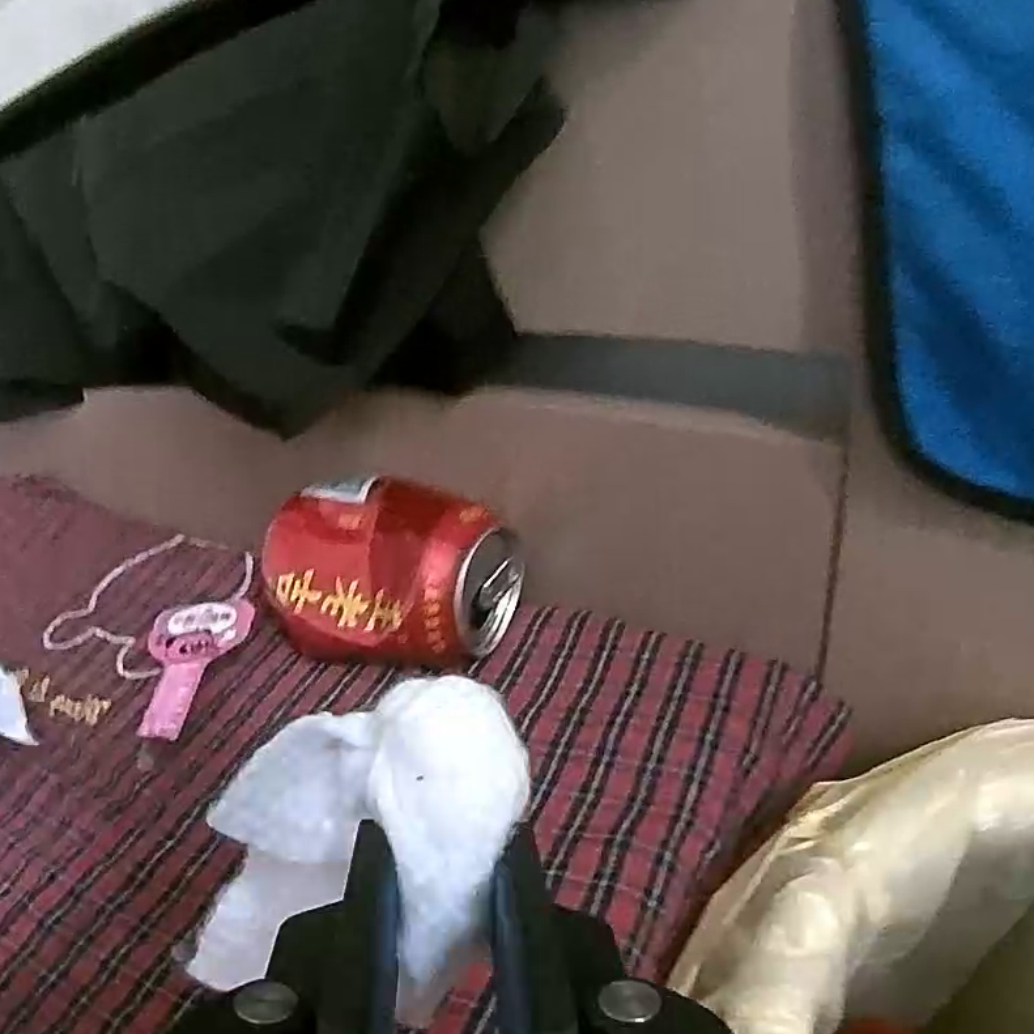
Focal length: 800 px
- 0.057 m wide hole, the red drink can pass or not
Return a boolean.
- false
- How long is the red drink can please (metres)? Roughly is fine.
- 0.11 m
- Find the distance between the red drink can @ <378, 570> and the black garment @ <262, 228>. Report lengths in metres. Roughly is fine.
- 0.14 m
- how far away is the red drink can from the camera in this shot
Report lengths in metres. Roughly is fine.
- 0.31 m
